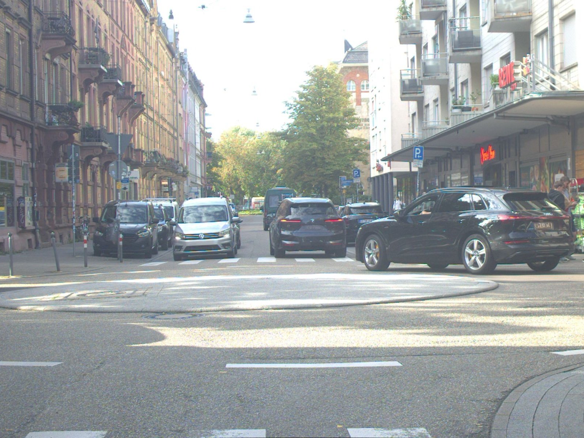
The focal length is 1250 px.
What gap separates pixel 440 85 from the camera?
56.7m

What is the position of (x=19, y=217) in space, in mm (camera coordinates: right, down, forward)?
(-9262, -58, 42601)

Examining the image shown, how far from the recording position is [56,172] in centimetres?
4739

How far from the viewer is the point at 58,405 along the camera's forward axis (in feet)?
29.5

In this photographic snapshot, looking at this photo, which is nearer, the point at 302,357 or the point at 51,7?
the point at 302,357

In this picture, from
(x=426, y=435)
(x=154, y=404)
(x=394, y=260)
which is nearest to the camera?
(x=426, y=435)

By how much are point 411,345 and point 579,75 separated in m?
19.8

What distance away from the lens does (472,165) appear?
1997 inches

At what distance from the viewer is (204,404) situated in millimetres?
8994

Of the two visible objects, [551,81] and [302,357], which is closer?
[302,357]

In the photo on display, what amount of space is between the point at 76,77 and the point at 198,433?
47.1m

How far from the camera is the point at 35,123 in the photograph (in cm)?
4378

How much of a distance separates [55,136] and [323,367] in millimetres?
37724

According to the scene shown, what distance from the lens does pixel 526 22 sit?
35.0 metres

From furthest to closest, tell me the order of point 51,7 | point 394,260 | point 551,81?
point 51,7 > point 551,81 > point 394,260

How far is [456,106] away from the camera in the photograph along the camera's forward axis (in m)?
53.0

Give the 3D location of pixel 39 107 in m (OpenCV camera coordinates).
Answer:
(-9.01, -3.95, 44.66)

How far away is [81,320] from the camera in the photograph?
1516 cm

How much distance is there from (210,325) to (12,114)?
26998 mm

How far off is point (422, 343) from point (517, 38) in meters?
27.3

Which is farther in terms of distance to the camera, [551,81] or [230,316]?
[551,81]

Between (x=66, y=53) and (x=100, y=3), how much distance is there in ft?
40.9

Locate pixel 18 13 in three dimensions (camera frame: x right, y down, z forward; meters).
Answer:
(-8.96, -6.69, 41.13)
